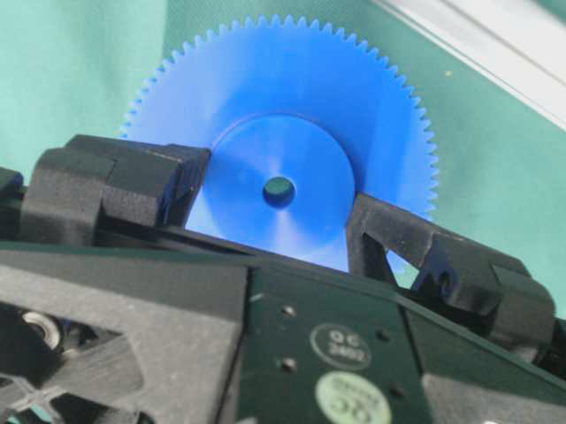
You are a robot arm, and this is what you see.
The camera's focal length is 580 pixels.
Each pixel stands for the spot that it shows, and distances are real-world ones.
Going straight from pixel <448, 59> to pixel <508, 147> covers 46 millimeters.
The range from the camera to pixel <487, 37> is 223 millimeters.
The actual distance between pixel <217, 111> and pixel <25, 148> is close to 100 millimeters.
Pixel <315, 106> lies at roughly 177 millimeters from the camera.
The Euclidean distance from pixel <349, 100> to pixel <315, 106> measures 11 millimeters.
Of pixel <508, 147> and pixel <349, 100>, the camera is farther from pixel <508, 147>.
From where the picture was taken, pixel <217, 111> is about 176 millimeters away.
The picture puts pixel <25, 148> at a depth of 231 millimeters.
